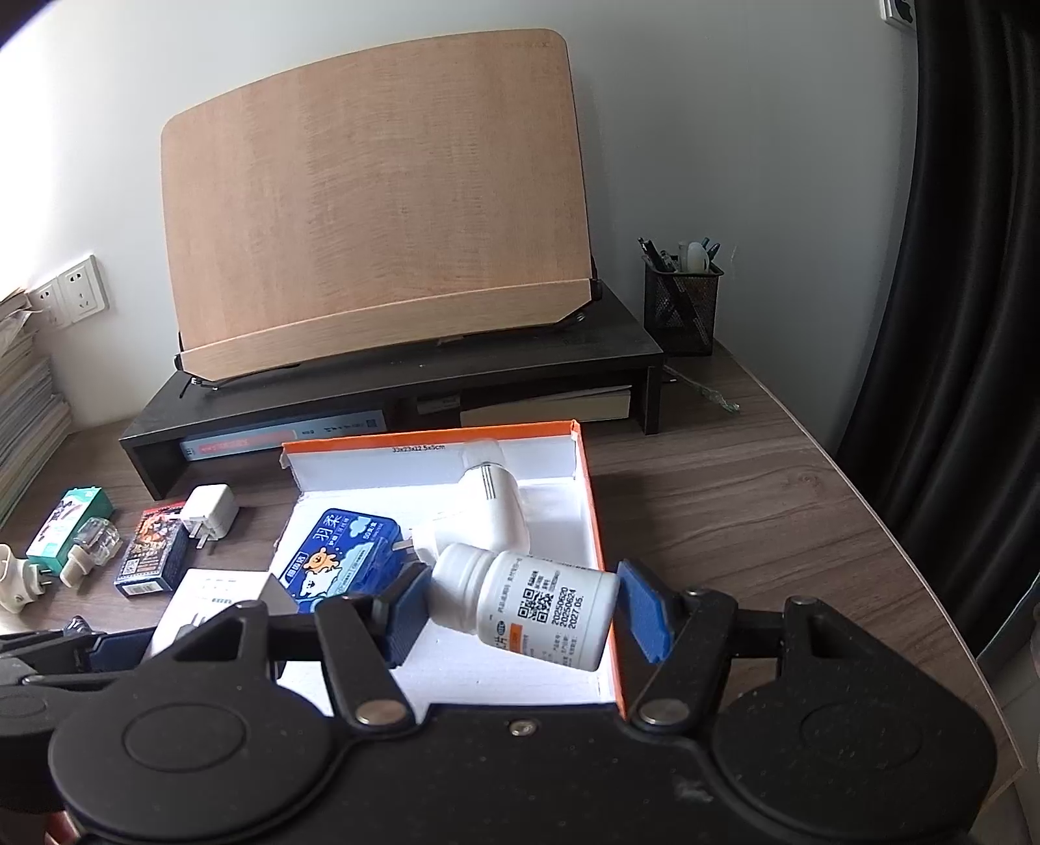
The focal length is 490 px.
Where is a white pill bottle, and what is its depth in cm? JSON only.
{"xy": [528, 606], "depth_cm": 11.6}
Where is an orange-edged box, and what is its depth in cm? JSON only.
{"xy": [398, 476], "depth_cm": 36.2}
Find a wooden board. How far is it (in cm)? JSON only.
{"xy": [366, 183], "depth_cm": 34.4}
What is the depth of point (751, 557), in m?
0.290
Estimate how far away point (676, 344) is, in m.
0.513
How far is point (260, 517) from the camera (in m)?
0.358
